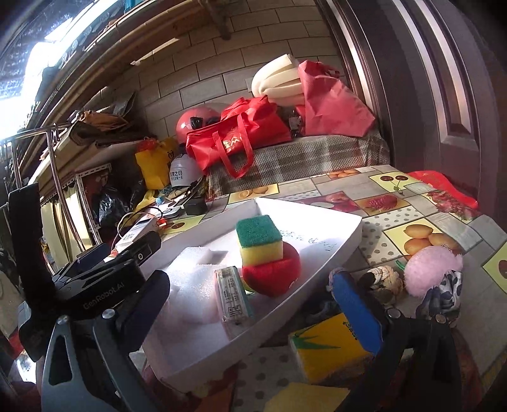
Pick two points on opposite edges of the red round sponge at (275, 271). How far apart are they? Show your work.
Actual size ≈ 6.2 cm
Endpoints: (250, 287), (299, 258)
Size in the image = sqrt((299 - 250)^2 + (287 - 258)^2) = 57 px
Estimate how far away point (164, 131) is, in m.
1.047
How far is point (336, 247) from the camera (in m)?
0.267
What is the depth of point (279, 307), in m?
0.153
